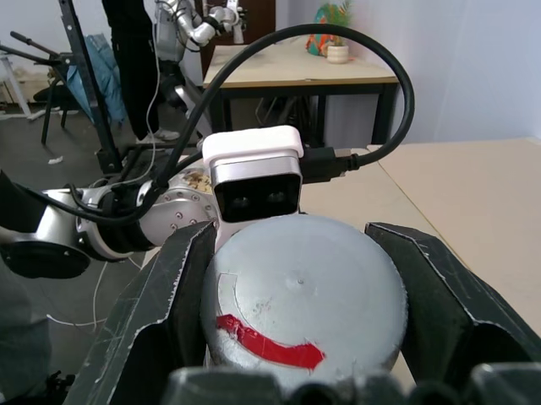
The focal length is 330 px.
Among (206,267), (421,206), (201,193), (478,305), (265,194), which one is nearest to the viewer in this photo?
(478,305)

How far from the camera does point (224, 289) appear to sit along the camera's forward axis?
7.5 cm

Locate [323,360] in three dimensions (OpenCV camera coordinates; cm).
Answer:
(1.1, 3.0, 6.3)

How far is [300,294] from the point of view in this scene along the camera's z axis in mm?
72

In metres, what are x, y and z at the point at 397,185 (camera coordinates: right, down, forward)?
(0.215, -0.029, 0.552)

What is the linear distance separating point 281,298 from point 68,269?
275mm

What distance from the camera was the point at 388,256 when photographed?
0.266ft

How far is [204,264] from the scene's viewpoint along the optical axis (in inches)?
3.24

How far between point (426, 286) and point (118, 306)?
0.201 ft

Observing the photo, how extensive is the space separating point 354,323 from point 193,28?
1537 millimetres

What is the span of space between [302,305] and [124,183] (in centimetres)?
24.6

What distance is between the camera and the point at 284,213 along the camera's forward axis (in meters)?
0.169

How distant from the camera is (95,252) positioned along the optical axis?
28.1cm

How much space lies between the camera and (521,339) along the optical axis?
0.189 feet

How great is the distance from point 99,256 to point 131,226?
4.7 centimetres

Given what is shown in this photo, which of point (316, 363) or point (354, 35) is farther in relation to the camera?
point (354, 35)

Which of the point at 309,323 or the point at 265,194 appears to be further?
the point at 265,194

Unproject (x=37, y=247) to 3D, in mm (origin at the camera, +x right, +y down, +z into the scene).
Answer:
(-181, 35, 259)

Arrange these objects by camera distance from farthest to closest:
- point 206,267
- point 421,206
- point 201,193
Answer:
point 421,206
point 201,193
point 206,267

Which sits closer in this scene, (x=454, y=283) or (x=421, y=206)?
(x=454, y=283)

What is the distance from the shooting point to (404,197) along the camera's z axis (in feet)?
1.697

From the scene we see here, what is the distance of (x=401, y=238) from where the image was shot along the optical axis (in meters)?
0.080

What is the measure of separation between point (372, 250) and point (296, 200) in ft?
0.273
